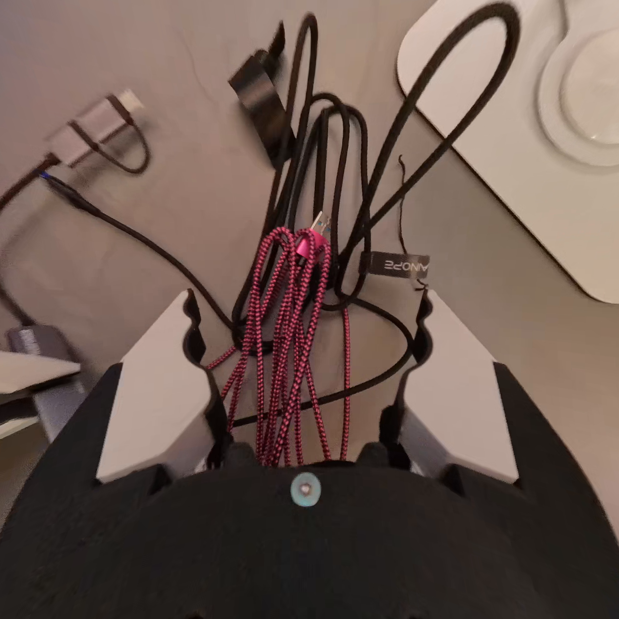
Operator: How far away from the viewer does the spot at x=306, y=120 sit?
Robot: 16.4 cm
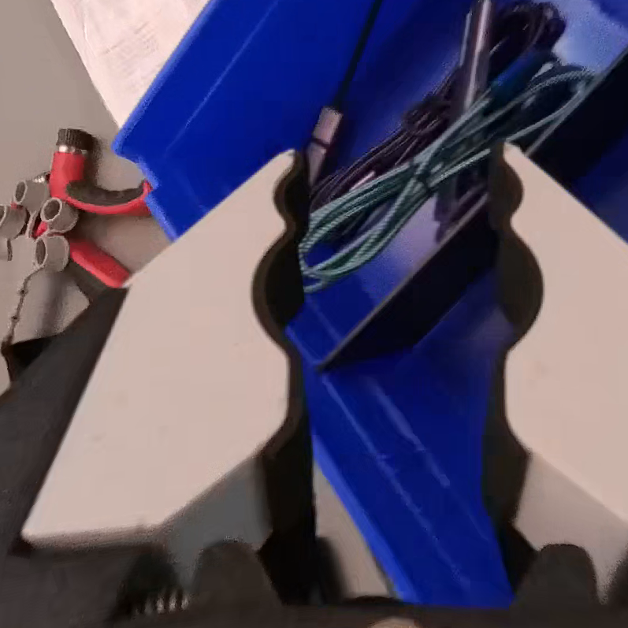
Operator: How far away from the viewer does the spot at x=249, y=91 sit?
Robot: 31.1 cm
